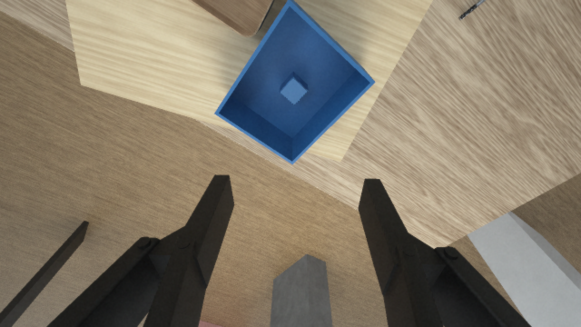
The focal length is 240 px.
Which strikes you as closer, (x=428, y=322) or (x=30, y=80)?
(x=428, y=322)

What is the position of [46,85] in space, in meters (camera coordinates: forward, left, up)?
(1.073, 1.090, 0.347)

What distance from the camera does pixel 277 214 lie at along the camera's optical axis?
154.7 cm

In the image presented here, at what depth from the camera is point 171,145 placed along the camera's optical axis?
1249 millimetres

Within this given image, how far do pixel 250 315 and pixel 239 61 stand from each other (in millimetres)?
2702

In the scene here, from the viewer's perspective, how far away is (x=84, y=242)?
5.769 ft

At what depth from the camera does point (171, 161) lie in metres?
1.309

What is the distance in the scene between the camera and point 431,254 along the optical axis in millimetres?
88

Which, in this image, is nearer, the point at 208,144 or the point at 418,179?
the point at 418,179

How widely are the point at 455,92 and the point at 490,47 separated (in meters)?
0.076

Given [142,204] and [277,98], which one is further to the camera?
[142,204]

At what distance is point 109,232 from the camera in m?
1.690

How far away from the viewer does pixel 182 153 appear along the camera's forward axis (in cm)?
127.5

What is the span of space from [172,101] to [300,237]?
56.12 inches

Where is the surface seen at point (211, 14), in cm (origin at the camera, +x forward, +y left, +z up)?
(31.8, 10.4, 19.8)

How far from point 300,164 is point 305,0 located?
29.3cm

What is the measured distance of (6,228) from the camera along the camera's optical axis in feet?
5.513
